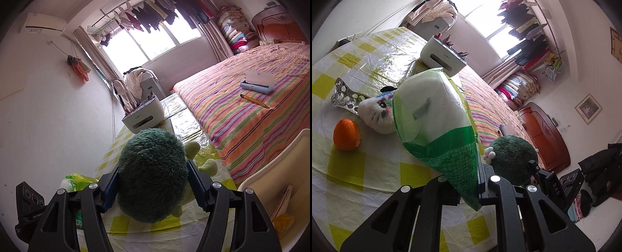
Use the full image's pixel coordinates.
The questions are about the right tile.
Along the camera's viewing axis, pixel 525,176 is 0.18 m out.
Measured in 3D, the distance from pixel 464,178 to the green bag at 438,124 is 0.04 m.
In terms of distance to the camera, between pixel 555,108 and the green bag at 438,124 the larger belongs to pixel 555,108.
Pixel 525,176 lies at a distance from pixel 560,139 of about 2.37 m.
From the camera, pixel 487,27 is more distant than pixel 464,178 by 1.90 m.
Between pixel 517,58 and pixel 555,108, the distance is 1.41 m.
